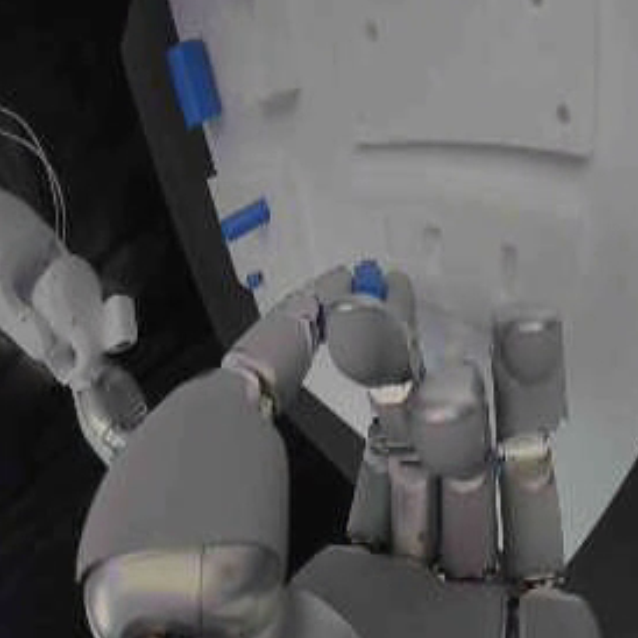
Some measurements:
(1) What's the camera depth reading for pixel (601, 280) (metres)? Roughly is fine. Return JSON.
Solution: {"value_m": 0.09}
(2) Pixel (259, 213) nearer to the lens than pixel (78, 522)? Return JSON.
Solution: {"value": true}
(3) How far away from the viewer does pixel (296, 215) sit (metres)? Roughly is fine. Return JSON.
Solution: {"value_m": 0.23}
